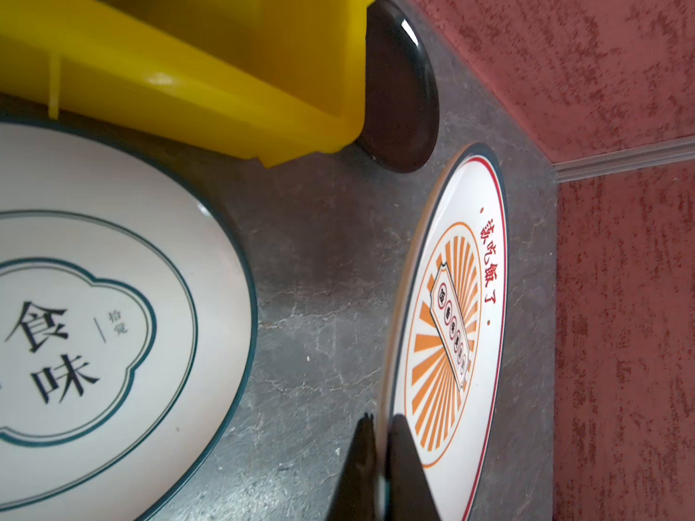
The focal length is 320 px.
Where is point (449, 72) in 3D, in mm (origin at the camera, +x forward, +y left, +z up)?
(389, -131, 223)

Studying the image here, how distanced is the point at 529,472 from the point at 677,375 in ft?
1.08

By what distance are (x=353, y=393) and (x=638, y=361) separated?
0.65m

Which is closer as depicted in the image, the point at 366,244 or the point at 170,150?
the point at 170,150

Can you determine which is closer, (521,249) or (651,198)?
(521,249)

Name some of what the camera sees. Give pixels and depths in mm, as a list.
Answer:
- yellow plastic bin (176, 67): 107 mm
- green-rimmed white plate (53, 314): 160 mm

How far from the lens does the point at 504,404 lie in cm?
47.5

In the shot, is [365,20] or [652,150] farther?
[652,150]

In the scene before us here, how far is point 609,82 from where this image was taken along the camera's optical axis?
17.32 inches

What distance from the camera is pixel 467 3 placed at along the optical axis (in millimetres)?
363

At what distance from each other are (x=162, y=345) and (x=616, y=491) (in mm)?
835

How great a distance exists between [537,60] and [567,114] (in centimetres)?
16.2

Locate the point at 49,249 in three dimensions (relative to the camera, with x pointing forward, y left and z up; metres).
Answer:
(0.161, 0.134, 0.005)

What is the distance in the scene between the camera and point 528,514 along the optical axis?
0.52 metres

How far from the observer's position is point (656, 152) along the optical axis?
1.891 feet

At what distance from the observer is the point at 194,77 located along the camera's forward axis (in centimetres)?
11.1

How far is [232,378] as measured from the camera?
0.665ft

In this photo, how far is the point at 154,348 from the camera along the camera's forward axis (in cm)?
18.5
